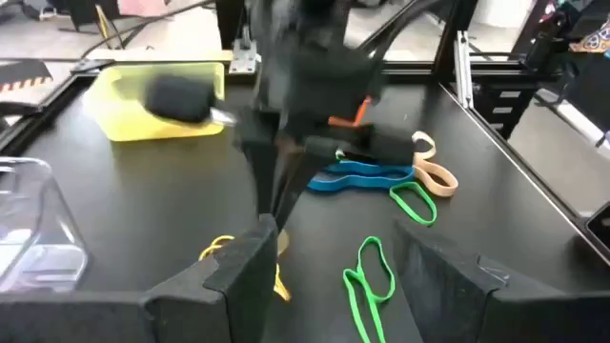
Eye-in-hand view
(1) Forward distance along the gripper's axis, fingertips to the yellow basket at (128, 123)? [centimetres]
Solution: 34 cm or so.
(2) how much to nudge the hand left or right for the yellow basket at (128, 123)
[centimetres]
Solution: 27 cm to the left, more or less.
